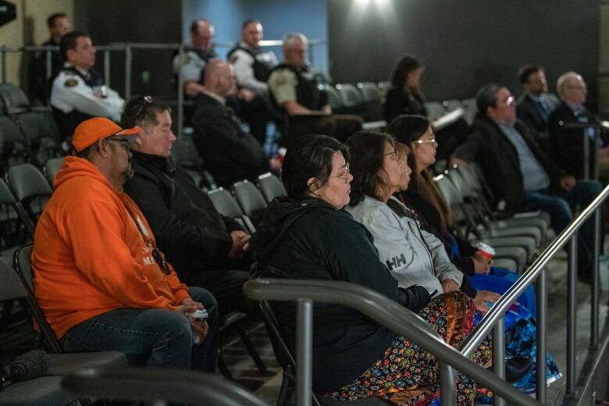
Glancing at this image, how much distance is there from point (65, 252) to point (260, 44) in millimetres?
11556

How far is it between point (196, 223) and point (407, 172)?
116 cm

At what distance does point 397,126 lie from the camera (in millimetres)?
8039

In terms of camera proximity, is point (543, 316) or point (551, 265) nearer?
point (543, 316)

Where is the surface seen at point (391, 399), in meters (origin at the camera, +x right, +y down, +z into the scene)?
(0.28, 0.62, 5.07)

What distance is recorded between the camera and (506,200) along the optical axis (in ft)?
37.9

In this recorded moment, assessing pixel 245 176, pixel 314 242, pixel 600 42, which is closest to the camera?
pixel 314 242

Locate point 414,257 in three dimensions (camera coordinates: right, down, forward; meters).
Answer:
(0.44, 0.21, 6.30)

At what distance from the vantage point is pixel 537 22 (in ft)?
60.4

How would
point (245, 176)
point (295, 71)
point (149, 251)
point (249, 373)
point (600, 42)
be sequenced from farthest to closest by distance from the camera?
point (600, 42), point (295, 71), point (245, 176), point (249, 373), point (149, 251)

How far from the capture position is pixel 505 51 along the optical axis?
1884 centimetres

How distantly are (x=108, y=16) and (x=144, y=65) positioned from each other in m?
0.79

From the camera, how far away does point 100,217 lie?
569 centimetres

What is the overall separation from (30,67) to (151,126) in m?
8.20

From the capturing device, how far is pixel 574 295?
6.55 meters

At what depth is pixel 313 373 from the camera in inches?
193

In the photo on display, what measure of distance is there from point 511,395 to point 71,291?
93.2 inches

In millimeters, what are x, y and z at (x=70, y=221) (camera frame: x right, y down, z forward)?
(-827, 65, 5644)

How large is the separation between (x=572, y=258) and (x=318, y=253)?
5.99 ft

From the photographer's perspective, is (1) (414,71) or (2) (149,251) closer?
(2) (149,251)

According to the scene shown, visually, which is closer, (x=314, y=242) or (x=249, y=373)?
(x=314, y=242)

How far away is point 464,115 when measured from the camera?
49.3 ft

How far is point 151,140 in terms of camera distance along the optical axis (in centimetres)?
701
